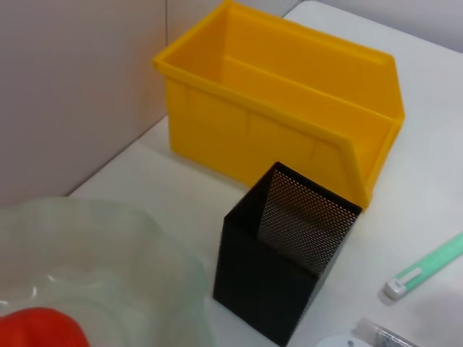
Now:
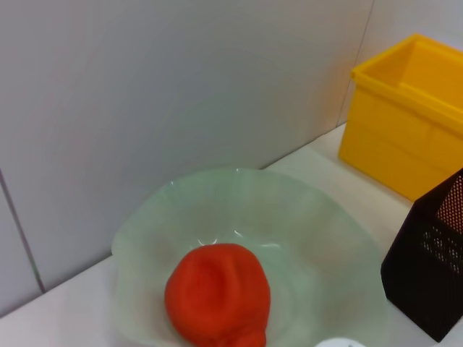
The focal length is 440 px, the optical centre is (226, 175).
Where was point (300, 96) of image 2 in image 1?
[105, 94]
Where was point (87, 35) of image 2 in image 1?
out of view
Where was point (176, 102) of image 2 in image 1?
out of view
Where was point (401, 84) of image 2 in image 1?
[225, 57]
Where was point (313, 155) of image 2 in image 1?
[144, 152]
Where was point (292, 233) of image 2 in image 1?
[117, 264]
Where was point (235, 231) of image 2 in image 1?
[48, 276]
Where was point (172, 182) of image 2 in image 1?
out of view
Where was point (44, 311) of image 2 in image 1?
out of view
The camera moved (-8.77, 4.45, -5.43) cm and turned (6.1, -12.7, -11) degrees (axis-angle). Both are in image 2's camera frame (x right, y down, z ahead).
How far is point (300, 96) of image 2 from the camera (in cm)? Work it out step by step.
Match in image 1: (105, 94)
Lens distortion: small
Without the rotation = (105, 94) rotated by (-6.1, 12.7, 11) degrees = (218, 132)
Disparity in x = 218 - 300 = -82 px
Pixels from centre = 218 - 226 = -8 px
Depth = (focal length · move right - pixels from centre · move ahead) / disparity = (440 · (-8.77) - (-8) · (-5.43)) / (-82) = (-3858.8 - 43.44) / (-82) = -3902.24 / (-82) = 47.6 cm
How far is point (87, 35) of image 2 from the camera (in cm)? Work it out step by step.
Match in image 1: out of view, so can't triangulate
Depth by eye ≈ 27.4 cm
